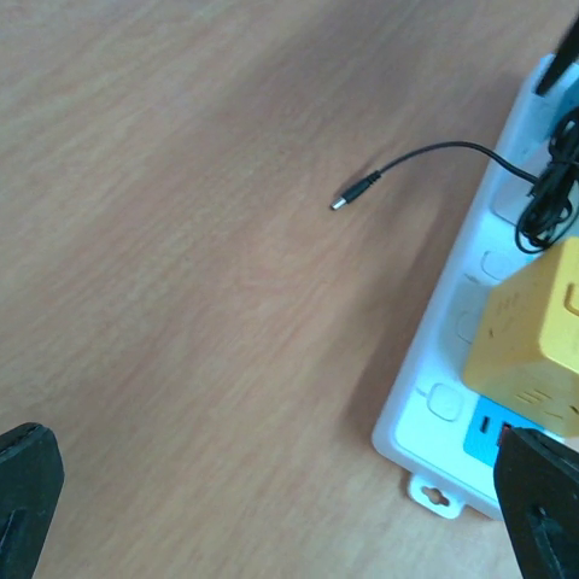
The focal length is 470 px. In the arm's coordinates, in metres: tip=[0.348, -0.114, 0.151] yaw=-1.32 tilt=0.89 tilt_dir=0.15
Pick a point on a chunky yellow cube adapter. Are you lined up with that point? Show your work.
Chunky yellow cube adapter: at (575, 338)
Spot straight below the gripper: (243, 481)
Offset right in the picture ≈ 0.117 m
Offset up in the picture ≈ 0.047 m
Picture right, in the arm's axes = (cos(yaw), sin(yaw)) = (cos(-1.32), sin(-1.32)) = (0.248, -0.969)
Picture up, in the arm's axes = (-sin(yaw), cos(yaw)) = (0.969, 0.248)
Move = offset right · picture right + offset up · picture up = 0.117 · (0.248, -0.969) + 0.047 · (0.969, 0.248) = (0.075, -0.102) m
Target = tip + move = (0.348, -0.114) + (0.075, -0.102) = (0.423, -0.216) m
Length of the move = √(0.075² + (-0.102)²) = 0.127 m
Lined up (within 0.02 m)? 0.127 ≥ 0.02, so no
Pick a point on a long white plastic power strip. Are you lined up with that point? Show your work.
Long white plastic power strip: at (437, 404)
Spot straight below the gripper: (243, 481)
Offset right in the picture ≈ 0.087 m
Offset up in the picture ≈ 0.033 m
Picture right, in the arm's axes = (cos(yaw), sin(yaw)) = (cos(-1.32), sin(-1.32)) = (0.248, -0.969)
Picture up, in the arm's axes = (-sin(yaw), cos(yaw)) = (0.969, 0.248)
Move = offset right · picture right + offset up · picture up = 0.087 · (0.248, -0.969) + 0.033 · (0.969, 0.248) = (0.054, -0.076) m
Target = tip + move = (0.348, -0.114) + (0.054, -0.076) = (0.402, -0.190) m
Length of the move = √(0.054² + (-0.076)²) = 0.093 m
Lined up (within 0.02 m)? 0.093 ≥ 0.02, so no
